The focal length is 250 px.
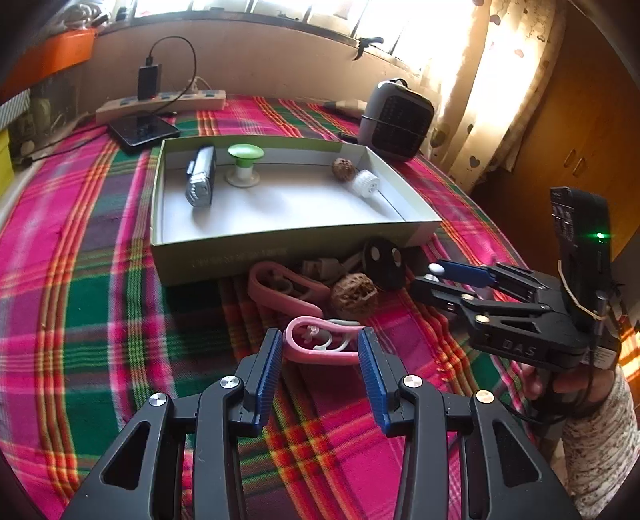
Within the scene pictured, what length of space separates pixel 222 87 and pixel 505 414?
67.3 centimetres

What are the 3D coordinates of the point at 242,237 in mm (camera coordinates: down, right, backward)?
(-19, -41, -127)

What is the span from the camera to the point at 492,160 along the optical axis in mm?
770

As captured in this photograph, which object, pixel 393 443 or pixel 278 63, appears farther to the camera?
pixel 278 63

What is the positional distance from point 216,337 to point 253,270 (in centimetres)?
4.3

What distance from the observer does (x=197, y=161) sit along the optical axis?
0.176 metres

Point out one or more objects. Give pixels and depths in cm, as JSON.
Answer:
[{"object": "pink clip", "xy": [320, 344], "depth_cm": 13.0}]

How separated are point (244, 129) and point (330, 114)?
0.958 feet

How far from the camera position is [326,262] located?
161 mm

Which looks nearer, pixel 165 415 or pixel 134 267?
pixel 165 415

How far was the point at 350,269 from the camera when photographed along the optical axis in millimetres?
176

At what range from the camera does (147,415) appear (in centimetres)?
5.4

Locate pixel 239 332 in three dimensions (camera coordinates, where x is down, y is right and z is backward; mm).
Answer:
(34, -45, -131)

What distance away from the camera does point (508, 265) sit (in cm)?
18.2

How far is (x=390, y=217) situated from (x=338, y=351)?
0.175m

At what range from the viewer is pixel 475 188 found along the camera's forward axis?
927 millimetres

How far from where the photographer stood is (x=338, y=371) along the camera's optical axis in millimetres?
134
